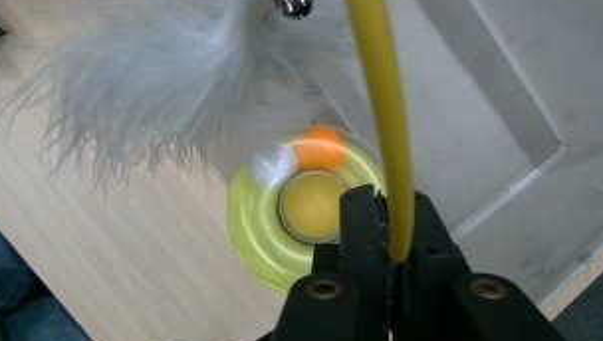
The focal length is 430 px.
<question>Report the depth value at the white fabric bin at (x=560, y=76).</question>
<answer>Maybe 44.9 cm.</answer>
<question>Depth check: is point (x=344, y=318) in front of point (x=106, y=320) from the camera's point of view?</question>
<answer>Yes.</answer>
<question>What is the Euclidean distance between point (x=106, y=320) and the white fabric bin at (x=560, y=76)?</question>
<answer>Just about 53.5 cm.</answer>
